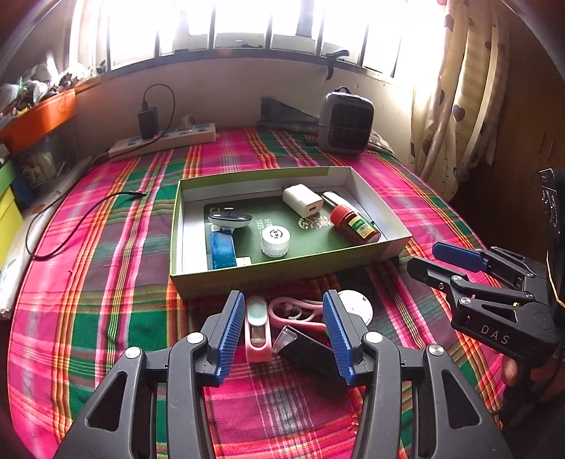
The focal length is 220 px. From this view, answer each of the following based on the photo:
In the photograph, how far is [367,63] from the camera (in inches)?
18.32

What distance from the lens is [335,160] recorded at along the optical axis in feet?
1.329

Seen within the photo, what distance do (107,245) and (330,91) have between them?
2.037 ft

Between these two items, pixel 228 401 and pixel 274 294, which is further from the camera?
pixel 274 294

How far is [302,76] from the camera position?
45.2cm

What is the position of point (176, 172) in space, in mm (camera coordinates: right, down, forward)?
(-175, -111, 317)

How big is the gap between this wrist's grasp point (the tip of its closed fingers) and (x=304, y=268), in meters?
0.059

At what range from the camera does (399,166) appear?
45.4 centimetres

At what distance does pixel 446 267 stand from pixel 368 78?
0.635 metres

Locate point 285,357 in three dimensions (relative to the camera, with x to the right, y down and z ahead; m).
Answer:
(0.003, 0.082, 0.135)

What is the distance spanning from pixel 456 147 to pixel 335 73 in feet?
1.567

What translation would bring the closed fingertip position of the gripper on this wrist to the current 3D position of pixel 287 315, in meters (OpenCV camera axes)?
(0.004, 0.025, 0.033)

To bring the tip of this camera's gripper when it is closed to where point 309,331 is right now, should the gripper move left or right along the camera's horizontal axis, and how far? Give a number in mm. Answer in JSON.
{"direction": "right", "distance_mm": 22}

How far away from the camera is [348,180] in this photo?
1.020ft

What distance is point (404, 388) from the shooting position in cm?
12.9

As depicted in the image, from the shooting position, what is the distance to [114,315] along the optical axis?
14.8cm

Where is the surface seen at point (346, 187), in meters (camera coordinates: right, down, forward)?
(0.099, -0.081, 0.319)

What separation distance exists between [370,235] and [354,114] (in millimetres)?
301

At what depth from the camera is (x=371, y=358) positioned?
0.224ft

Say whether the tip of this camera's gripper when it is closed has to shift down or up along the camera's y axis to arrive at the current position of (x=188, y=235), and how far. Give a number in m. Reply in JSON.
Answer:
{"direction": "up", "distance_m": 0.040}

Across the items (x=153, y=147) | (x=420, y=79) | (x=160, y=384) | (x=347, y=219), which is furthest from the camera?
(x=420, y=79)

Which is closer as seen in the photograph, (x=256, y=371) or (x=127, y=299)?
(x=256, y=371)

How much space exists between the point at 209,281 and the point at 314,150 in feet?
1.240

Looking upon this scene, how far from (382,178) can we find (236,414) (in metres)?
0.428

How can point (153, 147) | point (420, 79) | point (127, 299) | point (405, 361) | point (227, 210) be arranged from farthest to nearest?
point (420, 79) → point (153, 147) → point (227, 210) → point (127, 299) → point (405, 361)

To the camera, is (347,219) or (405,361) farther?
(347,219)

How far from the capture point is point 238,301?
0.355 ft
